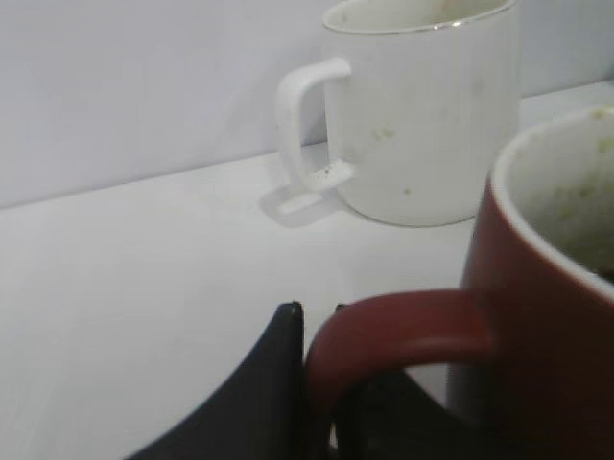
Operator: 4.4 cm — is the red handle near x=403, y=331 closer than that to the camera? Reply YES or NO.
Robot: NO
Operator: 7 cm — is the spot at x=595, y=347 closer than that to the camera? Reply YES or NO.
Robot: YES
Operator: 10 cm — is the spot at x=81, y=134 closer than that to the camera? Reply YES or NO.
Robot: NO
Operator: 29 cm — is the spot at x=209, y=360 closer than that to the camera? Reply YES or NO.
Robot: YES
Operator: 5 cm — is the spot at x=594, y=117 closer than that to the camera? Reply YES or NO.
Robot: NO
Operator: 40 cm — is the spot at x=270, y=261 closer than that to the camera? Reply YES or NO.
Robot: YES
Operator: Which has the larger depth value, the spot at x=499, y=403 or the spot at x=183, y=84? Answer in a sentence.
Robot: Between the spot at x=183, y=84 and the spot at x=499, y=403, the one that lies farther from the camera is the spot at x=183, y=84.
